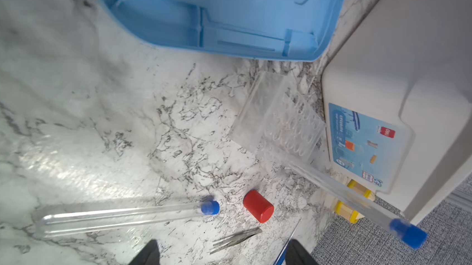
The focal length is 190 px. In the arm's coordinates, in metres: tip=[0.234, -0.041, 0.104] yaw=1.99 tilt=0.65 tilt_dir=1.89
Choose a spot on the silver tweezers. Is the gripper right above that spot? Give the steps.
Silver tweezers: pixel (236, 238)
Spot straight below the gripper: (151, 159)
Gap right in the picture ~ 0.104 m
Gap up in the picture ~ -0.187 m
Picture right, in the arm's axes = (cos(yaw), sin(yaw)) = (cos(1.99), sin(1.99)) = (-0.407, 0.913)
Picture up, in the arm's axes = (-sin(yaw), cos(yaw)) = (-0.913, -0.407)
Move = gap right * picture right + gap up * picture up = 0.104 * (-0.407, 0.913) + (-0.187) * (-0.913, -0.407) = (0.128, 0.171) m
New position = tip + move = (0.234, -0.041) + (0.128, 0.171) = (0.362, 0.130) m
Length of the move = sqrt(0.128**2 + 0.171**2) = 0.214 m
Lined up (within 0.02 m)? 0.214 >= 0.02, so no
